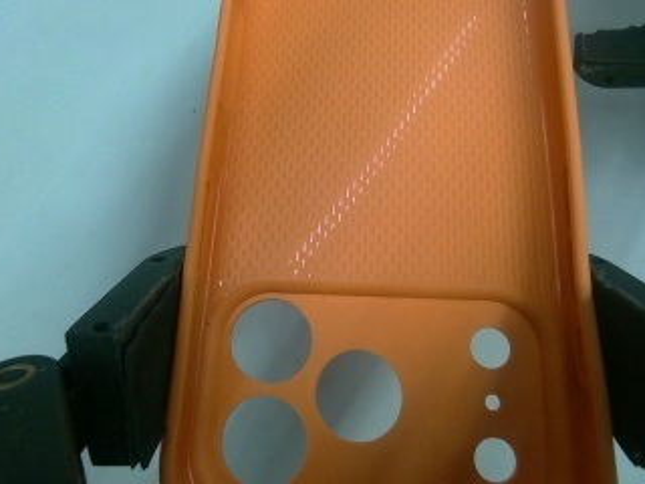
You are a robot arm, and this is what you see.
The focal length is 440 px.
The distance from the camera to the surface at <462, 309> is 8.0cm.
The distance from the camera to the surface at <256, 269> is 8.3cm.
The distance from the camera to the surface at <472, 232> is 8.3cm.
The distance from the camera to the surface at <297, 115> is 9.1cm.
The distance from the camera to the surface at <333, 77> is 9.3cm.
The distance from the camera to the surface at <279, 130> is 9.1cm.
